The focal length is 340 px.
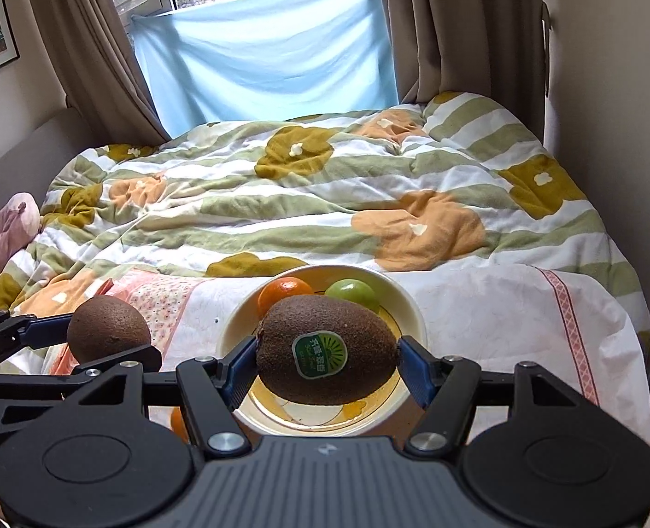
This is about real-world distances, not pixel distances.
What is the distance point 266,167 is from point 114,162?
79.5 centimetres

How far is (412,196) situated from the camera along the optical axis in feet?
2.556

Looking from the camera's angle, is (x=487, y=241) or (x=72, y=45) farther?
(x=72, y=45)

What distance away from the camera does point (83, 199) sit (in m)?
1.009

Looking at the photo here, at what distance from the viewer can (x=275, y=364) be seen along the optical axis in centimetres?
11.9

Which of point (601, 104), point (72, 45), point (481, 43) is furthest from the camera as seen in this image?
point (72, 45)

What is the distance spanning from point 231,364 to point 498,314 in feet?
1.021

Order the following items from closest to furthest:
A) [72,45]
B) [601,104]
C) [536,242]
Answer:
[536,242]
[601,104]
[72,45]

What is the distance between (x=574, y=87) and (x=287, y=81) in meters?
1.175

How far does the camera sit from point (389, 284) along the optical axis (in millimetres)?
346

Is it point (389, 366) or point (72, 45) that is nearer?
point (389, 366)

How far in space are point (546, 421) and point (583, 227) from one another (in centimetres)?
70.2

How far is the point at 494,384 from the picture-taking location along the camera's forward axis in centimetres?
8.4

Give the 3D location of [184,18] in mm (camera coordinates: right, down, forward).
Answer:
(-638, -1108, 1163)

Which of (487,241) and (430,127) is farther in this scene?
(430,127)

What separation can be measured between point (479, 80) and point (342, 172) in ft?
2.252

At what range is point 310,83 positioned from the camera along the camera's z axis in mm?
1369

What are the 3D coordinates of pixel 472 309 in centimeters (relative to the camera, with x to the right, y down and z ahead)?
(15.8, 4.8, 34.3)

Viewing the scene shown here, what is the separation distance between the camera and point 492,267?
1.270 feet

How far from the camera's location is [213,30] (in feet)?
3.977

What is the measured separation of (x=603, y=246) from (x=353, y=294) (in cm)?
55.5

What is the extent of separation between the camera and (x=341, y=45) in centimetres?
124.5

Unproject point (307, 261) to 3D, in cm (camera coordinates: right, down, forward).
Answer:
(-3.5, -0.6, 70.4)
